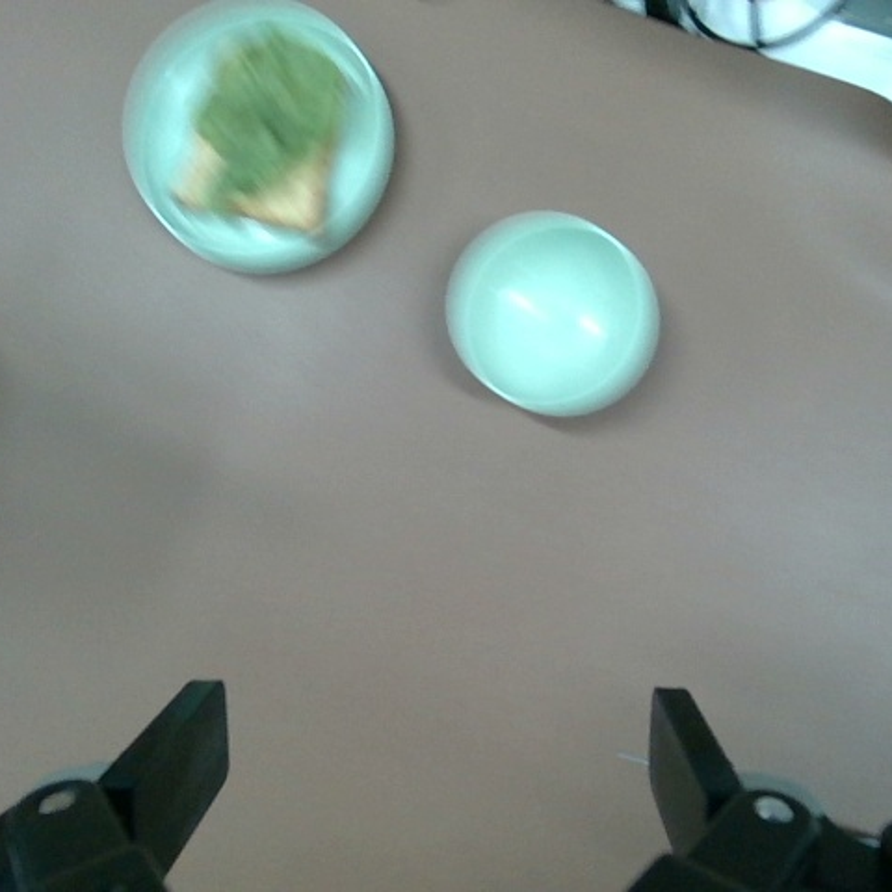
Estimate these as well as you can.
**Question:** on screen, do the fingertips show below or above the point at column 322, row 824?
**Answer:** Above

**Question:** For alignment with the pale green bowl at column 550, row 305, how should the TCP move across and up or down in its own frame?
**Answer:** 5.9 cm to the right; 14.0 cm up

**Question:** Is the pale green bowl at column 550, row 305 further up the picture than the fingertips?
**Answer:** Yep

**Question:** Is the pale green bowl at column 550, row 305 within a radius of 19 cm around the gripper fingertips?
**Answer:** Nope

